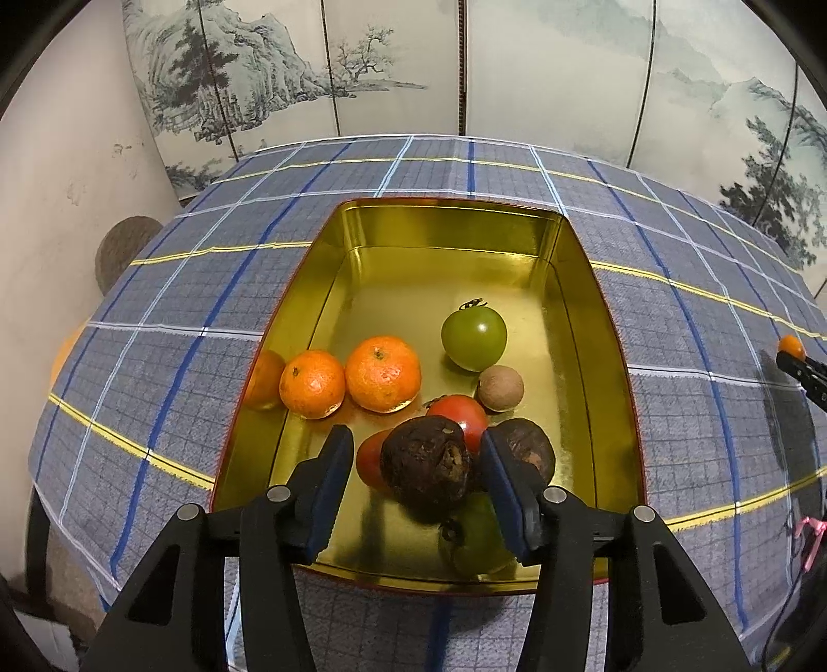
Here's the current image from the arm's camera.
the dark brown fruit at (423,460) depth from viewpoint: 108 mm.
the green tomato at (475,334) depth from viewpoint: 164 mm.
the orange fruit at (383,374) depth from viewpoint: 154 mm.
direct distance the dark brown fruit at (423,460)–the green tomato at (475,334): 79 mm.
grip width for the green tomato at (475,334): 36 mm.
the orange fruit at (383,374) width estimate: 37 mm.
